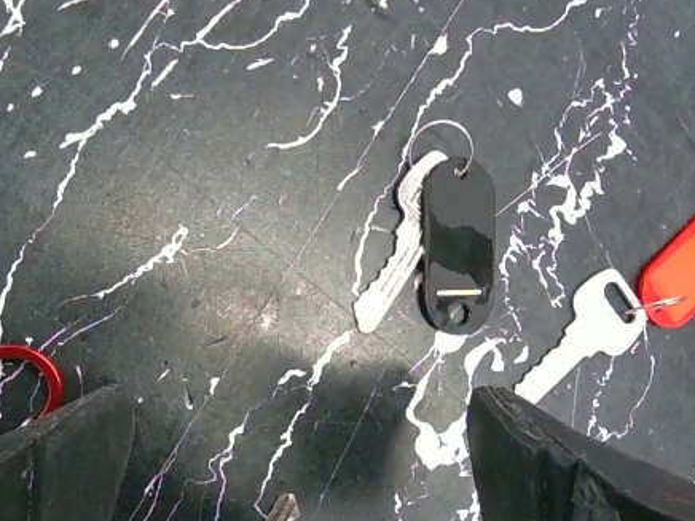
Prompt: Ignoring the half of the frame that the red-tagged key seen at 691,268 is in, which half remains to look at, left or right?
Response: left

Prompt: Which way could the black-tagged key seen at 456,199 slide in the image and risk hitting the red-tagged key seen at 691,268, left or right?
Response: right

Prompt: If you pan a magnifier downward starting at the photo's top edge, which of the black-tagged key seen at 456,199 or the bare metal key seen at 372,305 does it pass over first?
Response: the black-tagged key

